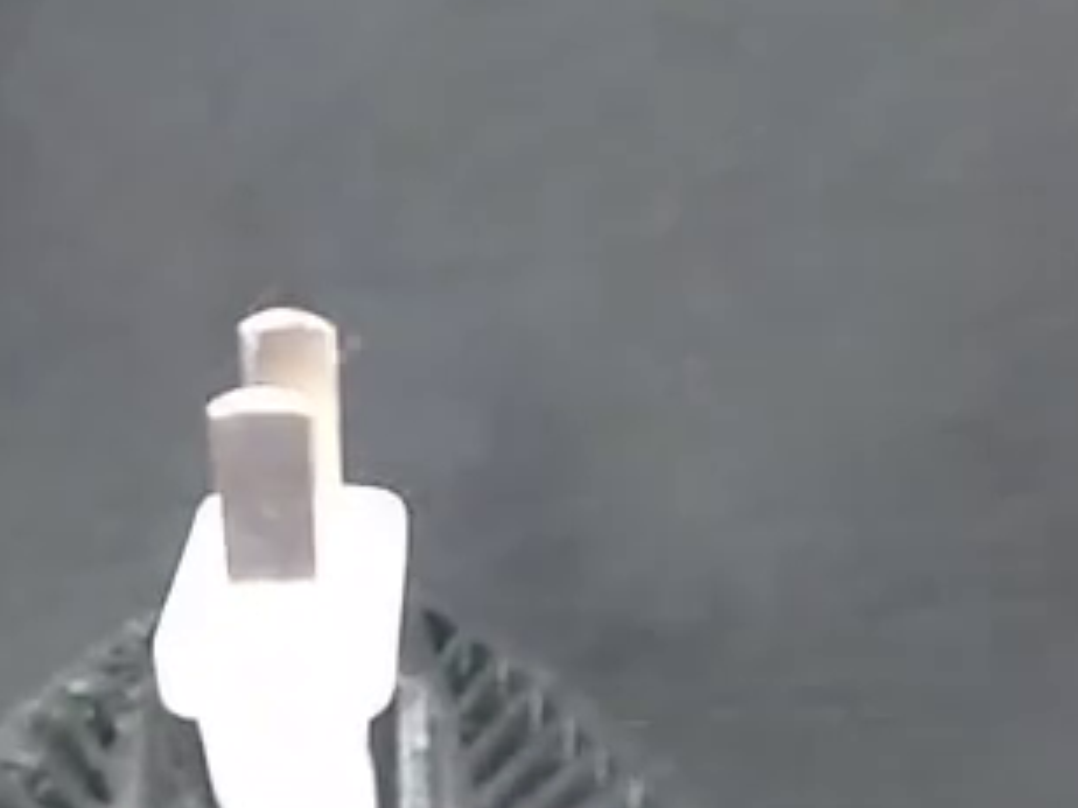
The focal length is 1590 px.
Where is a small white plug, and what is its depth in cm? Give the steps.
Location: (278, 627)
Edge pixels: (157, 666), (394, 682)
Size in the image = sqrt((394 - 157)^2 + (682 - 666)^2) = 238 px
True size ≈ 1.8 cm
Depth = focal length * true size / size in the image = 1590 * 1.8 / 238 = 12.0 cm
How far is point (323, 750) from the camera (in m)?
0.12
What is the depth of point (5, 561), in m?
0.15
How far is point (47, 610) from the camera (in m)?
0.15
